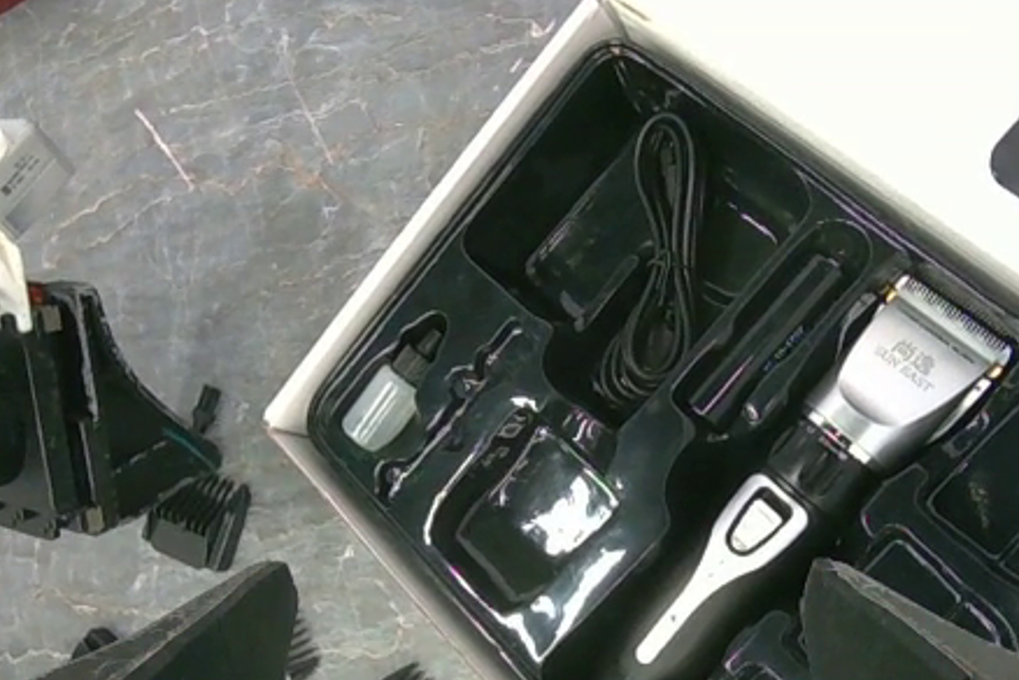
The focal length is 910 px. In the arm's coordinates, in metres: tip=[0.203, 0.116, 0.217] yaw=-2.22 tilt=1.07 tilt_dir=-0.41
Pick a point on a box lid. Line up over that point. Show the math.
Box lid: pixel (896, 24)
Where the gripper would land: (746, 588)
Gap right in the picture ≈ 0.057 m
Gap up in the picture ≈ 0.175 m
Picture right, in the arm's axes = (cos(yaw), sin(yaw)) = (cos(-2.22), sin(-2.22)) = (-0.605, -0.797)
Picture up, in the arm's axes = (-sin(yaw), cos(yaw)) = (0.797, -0.605)
Move = gap right · picture right + gap up · picture up = 0.057 · (-0.605, -0.797) + 0.175 · (0.797, -0.605) = (0.105, -0.151) m
Goal = tip + move = (0.203, 0.116) + (0.105, -0.151) = (0.308, -0.035) m
Distance to move = √(0.105² + (-0.151)²) = 0.184 m
Lined up before moving (within 0.02 m)? 0.184 ≥ 0.02, so no
